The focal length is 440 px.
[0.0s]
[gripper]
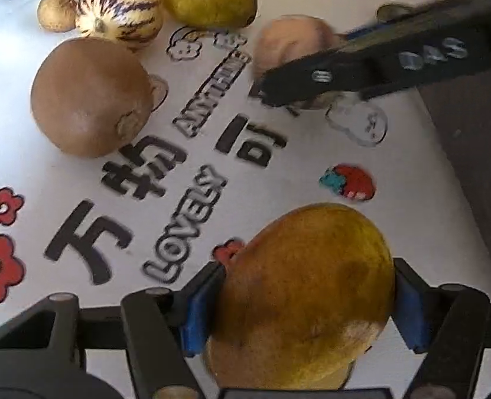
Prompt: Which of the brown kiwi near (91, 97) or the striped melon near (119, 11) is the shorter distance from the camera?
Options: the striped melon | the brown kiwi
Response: the brown kiwi

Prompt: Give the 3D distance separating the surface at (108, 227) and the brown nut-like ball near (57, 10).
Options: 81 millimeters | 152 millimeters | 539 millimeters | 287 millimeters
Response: 152 millimeters

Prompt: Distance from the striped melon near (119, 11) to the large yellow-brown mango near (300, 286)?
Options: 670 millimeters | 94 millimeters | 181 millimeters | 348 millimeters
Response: 181 millimeters

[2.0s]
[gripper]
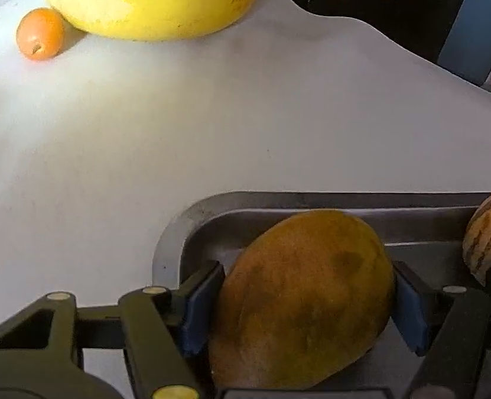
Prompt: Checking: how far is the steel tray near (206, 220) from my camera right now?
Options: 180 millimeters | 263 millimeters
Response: 180 millimeters

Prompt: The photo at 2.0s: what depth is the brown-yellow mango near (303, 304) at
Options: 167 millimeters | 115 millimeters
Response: 115 millimeters

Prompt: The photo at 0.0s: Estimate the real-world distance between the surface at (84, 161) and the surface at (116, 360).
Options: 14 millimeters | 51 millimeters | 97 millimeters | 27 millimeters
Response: 97 millimeters

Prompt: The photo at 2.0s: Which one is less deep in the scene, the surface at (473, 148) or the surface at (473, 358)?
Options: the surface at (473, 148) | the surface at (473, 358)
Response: the surface at (473, 358)

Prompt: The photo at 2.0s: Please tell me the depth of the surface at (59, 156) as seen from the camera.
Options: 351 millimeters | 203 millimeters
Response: 203 millimeters

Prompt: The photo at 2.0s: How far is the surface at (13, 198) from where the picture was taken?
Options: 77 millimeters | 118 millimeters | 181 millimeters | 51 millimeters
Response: 181 millimeters

